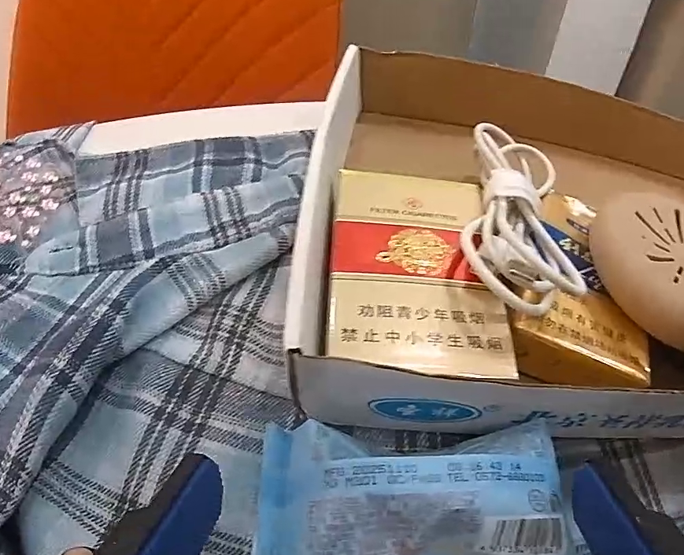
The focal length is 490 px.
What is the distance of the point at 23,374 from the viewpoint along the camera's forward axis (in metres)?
0.13

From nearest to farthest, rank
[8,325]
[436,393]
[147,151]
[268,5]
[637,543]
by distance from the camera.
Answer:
[637,543] < [436,393] < [8,325] < [147,151] < [268,5]

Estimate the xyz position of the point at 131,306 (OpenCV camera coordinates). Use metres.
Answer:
(-0.074, 0.008, 0.157)

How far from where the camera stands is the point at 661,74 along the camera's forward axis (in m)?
1.01

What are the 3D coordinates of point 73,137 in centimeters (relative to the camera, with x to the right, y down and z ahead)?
(-16.2, -8.7, 25.1)

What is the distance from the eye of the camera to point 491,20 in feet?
4.00

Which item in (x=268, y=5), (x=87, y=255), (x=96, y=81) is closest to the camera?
(x=87, y=255)

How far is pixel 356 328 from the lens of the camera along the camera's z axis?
135 mm

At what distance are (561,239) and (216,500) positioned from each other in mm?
149

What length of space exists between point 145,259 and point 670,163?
289 millimetres

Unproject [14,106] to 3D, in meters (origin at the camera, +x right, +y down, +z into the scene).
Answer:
(-0.373, -0.202, 0.431)

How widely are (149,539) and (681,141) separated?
31.4 cm

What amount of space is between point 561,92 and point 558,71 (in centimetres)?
96.2

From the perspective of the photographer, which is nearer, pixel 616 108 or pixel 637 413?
pixel 637 413

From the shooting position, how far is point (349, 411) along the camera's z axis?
127 millimetres

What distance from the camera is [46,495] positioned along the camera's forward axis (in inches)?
4.37

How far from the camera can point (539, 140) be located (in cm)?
24.7

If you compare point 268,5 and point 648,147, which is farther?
point 268,5

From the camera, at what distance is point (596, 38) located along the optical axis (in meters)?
0.94

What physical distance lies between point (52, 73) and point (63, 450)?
459mm

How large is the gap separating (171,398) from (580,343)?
131mm

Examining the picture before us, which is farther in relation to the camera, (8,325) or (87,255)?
(87,255)

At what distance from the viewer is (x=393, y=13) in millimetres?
805
